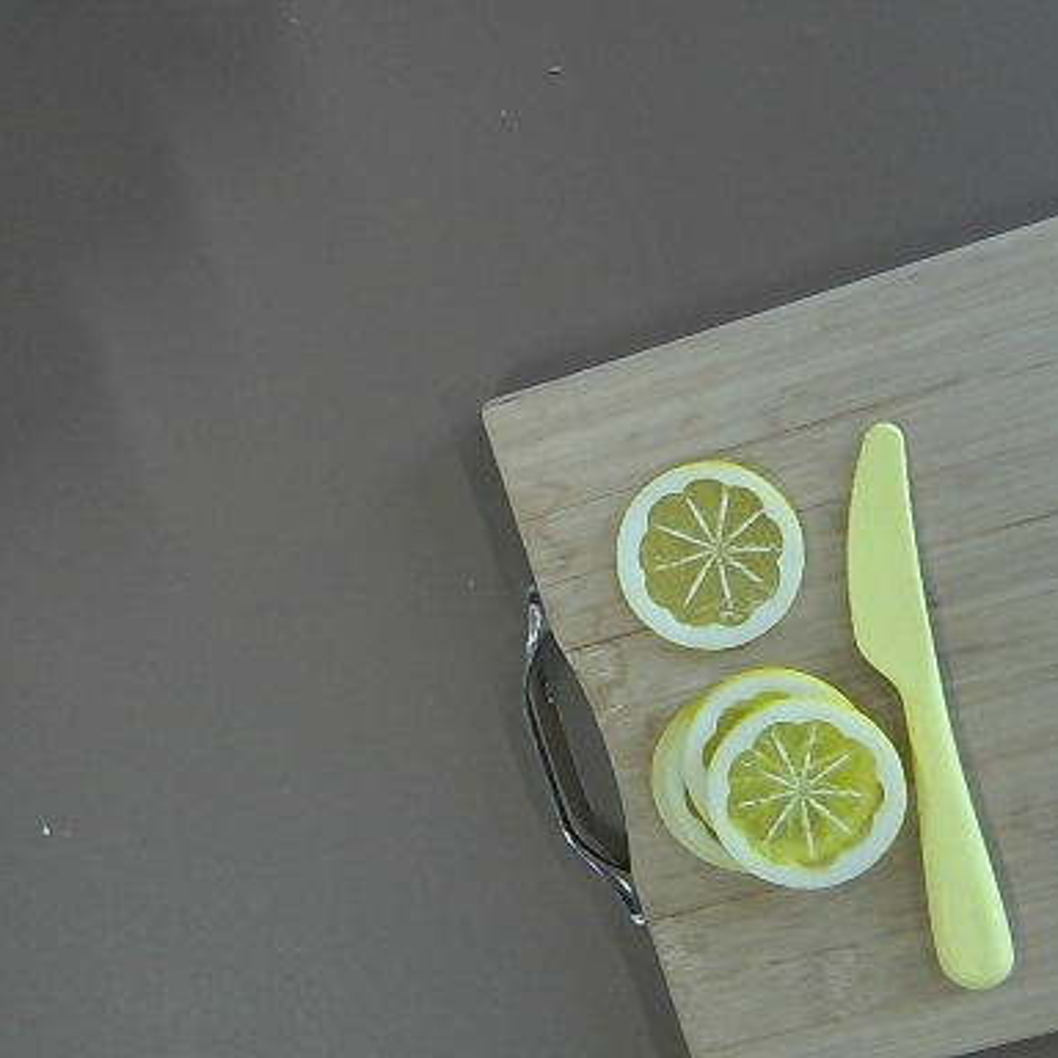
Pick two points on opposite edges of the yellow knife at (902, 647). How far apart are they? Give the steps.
True size ≈ 16.7 cm
Edge pixels: (860, 449), (976, 987)
Size in the image = √((976 − 860)² + (987 − 449)²) = 550 px
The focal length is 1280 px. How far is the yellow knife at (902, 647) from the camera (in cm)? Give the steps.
Depth = focal length × true size ÷ size in the image = 1280 × 16.7 ÷ 550 = 38.9 cm
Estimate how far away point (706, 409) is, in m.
0.405
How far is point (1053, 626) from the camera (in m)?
0.390
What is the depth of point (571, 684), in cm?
42.7
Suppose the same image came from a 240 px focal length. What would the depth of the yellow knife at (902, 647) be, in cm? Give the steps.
Depth = focal length × true size ÷ size in the image = 240 × 16.7 ÷ 550 = 7.3 cm
